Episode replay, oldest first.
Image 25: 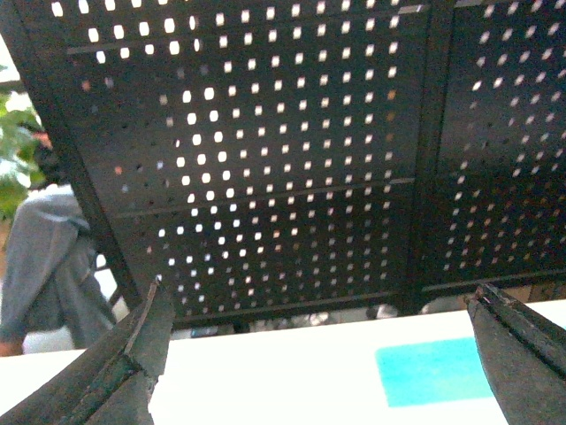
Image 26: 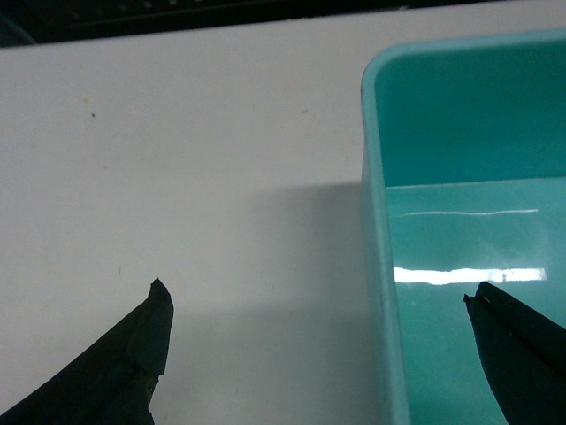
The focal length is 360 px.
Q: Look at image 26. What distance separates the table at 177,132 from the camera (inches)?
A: 8.6 inches
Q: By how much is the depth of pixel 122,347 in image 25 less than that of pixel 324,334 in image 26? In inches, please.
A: 4.1 inches
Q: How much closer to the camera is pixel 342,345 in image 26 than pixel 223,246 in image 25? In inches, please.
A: 20.1 inches
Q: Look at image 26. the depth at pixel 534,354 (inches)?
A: 3.0 inches
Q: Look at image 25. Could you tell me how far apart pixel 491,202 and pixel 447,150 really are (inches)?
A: 6.6 inches
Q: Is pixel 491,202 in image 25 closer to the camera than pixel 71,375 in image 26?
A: No
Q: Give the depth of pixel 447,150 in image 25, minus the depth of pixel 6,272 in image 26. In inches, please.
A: 17.9 inches
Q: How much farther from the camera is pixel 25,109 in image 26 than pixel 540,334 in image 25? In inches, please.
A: 6.0 inches
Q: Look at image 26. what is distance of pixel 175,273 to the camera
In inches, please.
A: 7.5 inches
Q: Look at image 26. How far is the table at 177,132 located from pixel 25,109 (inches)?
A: 4.1 inches
